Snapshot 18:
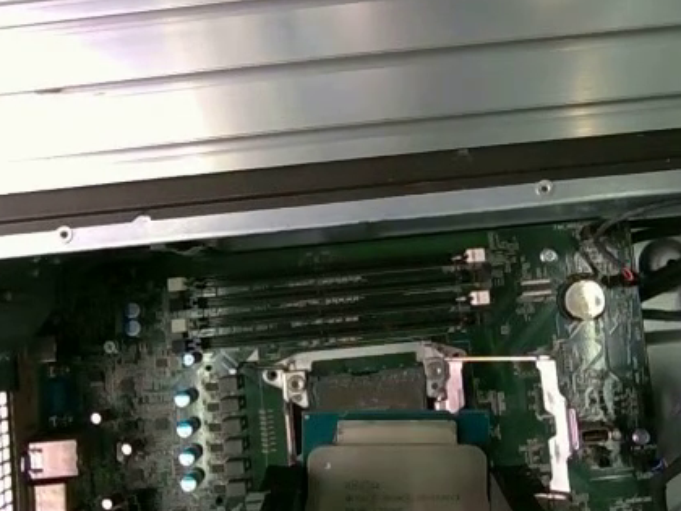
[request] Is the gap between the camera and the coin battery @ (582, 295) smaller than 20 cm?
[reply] Nope
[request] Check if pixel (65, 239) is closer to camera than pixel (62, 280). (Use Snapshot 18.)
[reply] Yep
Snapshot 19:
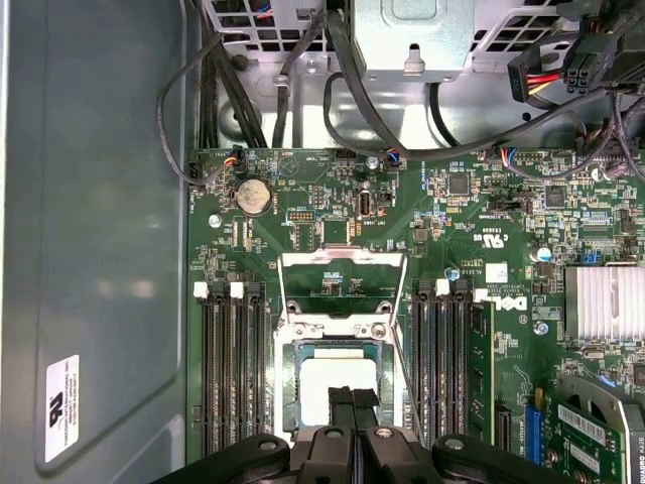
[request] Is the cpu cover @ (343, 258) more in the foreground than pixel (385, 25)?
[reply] Nope
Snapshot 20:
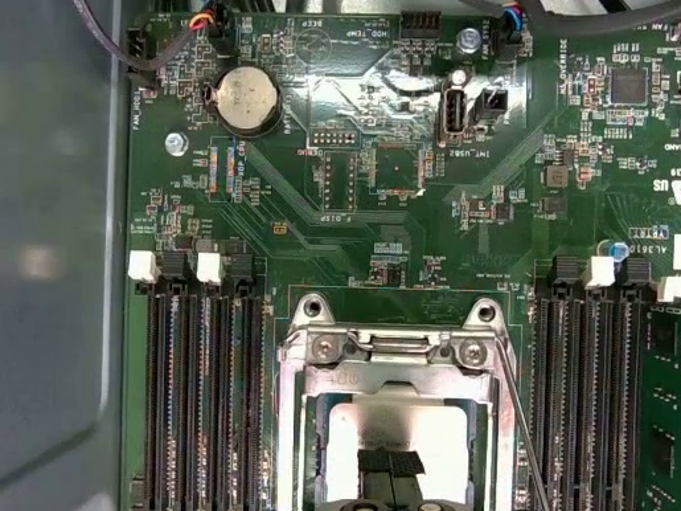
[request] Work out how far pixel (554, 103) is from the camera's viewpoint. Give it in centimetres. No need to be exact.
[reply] 17
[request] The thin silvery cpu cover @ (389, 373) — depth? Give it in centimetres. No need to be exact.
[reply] 16
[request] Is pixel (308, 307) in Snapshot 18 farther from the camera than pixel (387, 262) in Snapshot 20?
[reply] Yep
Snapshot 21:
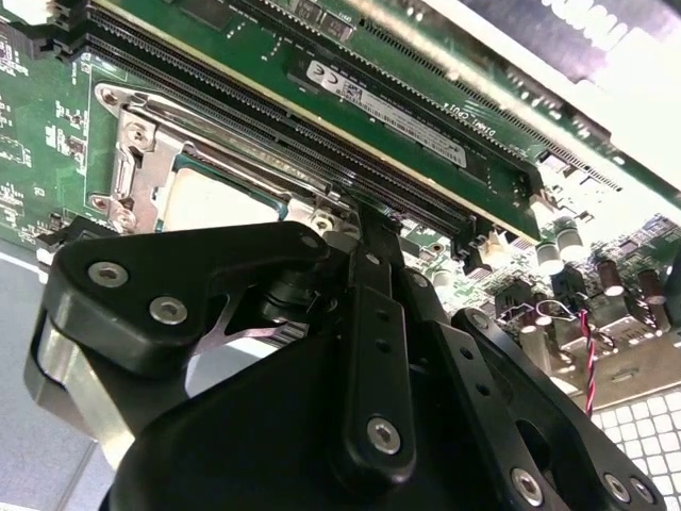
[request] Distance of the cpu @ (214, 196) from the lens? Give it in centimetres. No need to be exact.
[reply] 15
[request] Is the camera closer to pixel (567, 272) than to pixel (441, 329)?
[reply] Nope
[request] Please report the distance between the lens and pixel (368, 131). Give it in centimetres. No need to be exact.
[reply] 10
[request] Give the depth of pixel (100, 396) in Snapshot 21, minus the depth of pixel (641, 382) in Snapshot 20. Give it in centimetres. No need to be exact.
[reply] -9
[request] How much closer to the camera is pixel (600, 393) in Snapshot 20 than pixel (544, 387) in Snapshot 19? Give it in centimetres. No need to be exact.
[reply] 7
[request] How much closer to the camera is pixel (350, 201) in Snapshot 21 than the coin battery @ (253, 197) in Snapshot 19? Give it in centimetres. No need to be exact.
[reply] 8
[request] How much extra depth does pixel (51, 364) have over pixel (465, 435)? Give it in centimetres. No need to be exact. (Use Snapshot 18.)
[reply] 16
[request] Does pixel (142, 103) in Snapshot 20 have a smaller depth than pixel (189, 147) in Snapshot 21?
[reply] Nope
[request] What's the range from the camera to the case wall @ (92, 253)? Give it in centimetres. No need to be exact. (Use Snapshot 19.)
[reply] 14
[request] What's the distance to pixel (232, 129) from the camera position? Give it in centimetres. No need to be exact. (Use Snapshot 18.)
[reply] 35
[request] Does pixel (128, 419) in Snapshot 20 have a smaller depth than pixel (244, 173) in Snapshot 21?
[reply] Nope
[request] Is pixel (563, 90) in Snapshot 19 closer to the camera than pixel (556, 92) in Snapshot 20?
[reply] Nope
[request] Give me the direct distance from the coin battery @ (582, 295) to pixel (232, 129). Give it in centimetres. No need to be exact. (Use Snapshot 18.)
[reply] 20
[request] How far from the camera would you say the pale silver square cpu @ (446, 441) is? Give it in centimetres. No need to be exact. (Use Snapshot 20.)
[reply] 16
